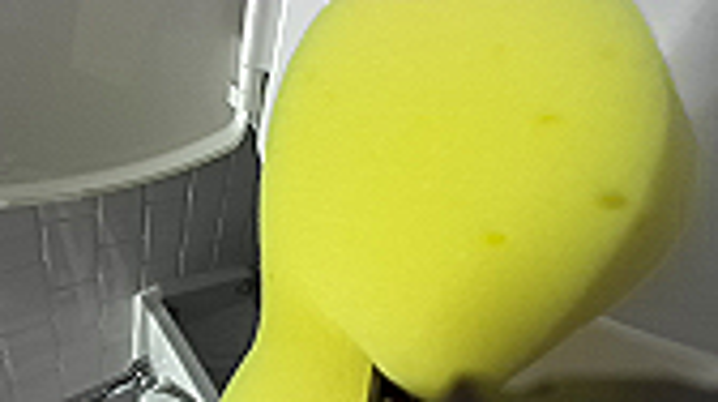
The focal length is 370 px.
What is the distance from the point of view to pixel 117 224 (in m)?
0.70

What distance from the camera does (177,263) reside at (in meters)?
0.86

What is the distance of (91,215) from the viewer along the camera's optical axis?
2.141 ft

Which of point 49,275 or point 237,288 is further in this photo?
point 237,288

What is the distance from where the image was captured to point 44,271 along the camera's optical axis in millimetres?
660

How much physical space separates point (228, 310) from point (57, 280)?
1.390 ft

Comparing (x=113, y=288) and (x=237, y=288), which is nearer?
(x=113, y=288)

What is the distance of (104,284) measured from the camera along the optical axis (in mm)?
759

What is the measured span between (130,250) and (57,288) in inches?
5.37

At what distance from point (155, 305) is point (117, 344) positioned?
0.591 feet

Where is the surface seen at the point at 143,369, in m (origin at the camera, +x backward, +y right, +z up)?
(-0.862, -0.477, -0.384)

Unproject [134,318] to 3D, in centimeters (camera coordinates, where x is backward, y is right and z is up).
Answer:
(-87.0, -50.2, -26.8)

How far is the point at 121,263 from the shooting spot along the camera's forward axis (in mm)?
756

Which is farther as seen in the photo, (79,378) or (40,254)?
(79,378)

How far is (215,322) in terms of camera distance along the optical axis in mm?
987

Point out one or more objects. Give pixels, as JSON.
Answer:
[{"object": "sponge", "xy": [459, 181]}]

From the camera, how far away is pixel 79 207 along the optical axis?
2.061 feet

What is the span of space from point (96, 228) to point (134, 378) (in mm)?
400
